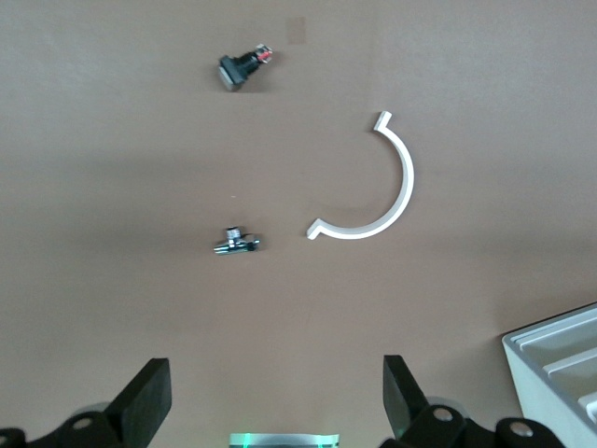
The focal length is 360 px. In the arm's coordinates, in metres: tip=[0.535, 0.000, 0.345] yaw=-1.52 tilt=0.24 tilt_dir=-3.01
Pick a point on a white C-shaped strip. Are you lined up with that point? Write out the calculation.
White C-shaped strip: pixel (398, 206)
Going straight down, the gripper lands at: (288, 190)
Offset right in the picture: about 0.151 m
Offset up in the picture: about -0.024 m
Picture right, in the arm's axes = (cos(yaw), sin(yaw)) = (cos(-1.52), sin(-1.52)) = (0.051, -0.999)
Picture up, in the arm's axes = (-sin(yaw), cos(yaw)) = (0.999, 0.051)
Move = offset right * picture right + offset up * picture up = 0.151 * (0.051, -0.999) + (-0.024) * (0.999, 0.051) = (-0.016, -0.152) m
New position = tip + move = (0.535, 0.000) + (-0.016, -0.152) = (0.519, -0.152) m
Distance to move = sqrt((-0.016)^2 + (-0.152)^2) = 0.153 m
Lined up (within 0.02 m)? 0.153 >= 0.02, so no
